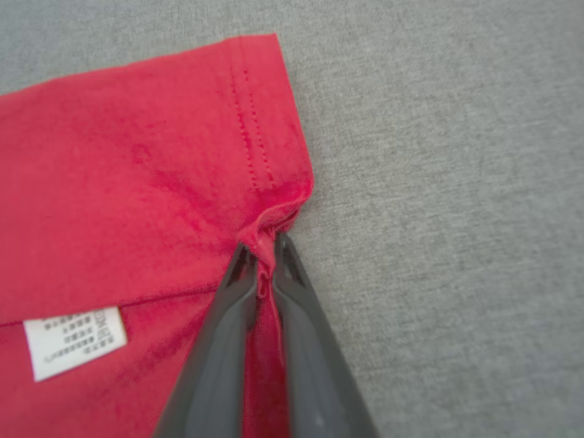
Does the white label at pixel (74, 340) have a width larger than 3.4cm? no
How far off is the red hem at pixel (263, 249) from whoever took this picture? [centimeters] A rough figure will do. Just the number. 9
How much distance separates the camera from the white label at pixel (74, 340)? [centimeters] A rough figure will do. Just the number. 9
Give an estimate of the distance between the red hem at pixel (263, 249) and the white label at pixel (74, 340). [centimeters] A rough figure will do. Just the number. 6
